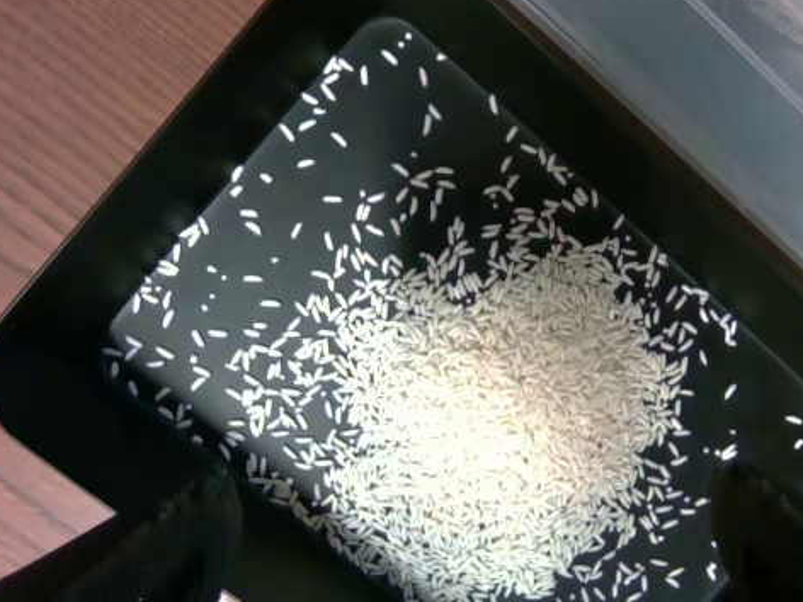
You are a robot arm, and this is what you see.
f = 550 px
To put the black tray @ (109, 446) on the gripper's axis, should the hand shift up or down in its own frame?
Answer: down
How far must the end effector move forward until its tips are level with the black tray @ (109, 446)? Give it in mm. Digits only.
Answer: 72
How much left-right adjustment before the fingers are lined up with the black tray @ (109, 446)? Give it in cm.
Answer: left: 12.0
